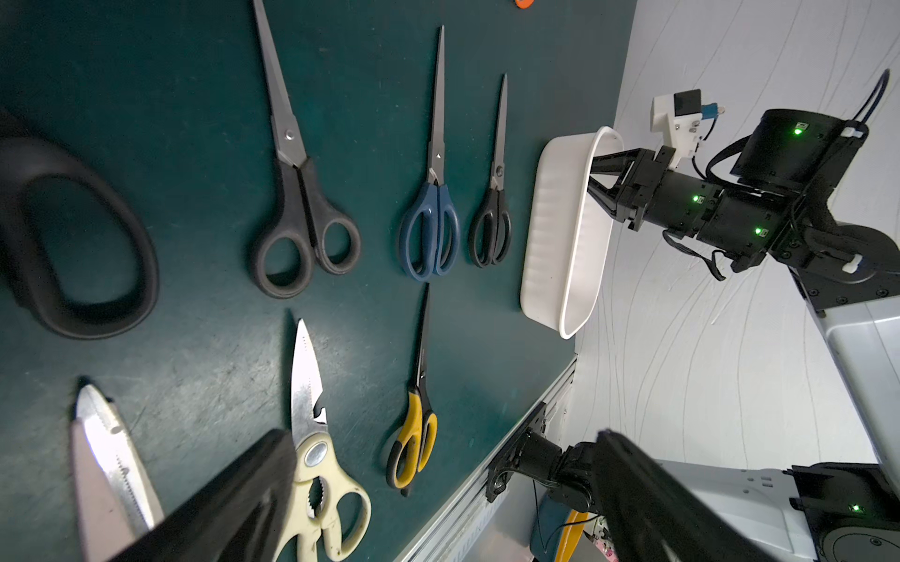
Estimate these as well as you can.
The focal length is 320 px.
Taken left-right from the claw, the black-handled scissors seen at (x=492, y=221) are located five centimetres to the right.
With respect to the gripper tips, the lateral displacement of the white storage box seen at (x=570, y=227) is fourteen centimetres to the right.
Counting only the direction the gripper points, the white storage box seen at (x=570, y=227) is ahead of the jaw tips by twenty-seven centimetres.
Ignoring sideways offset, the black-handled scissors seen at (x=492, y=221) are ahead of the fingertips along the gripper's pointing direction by twenty-four centimetres.
